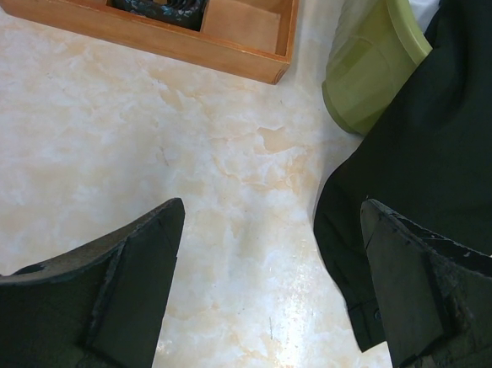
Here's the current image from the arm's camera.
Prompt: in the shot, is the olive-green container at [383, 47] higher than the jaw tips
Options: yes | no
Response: yes

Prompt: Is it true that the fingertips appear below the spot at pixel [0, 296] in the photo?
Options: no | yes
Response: no

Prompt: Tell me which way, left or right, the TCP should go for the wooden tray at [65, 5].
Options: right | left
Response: left

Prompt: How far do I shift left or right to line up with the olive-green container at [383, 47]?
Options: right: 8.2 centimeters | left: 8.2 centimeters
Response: right: 8.2 centimeters

